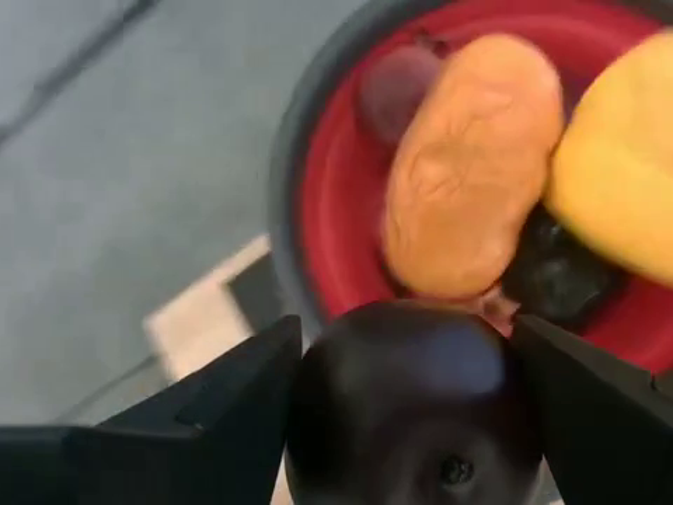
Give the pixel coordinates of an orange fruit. column 473, row 160
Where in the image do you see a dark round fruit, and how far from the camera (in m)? column 411, row 407, 0.080 m
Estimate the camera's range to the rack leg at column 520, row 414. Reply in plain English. I can't tell, because I don't see any rack leg.
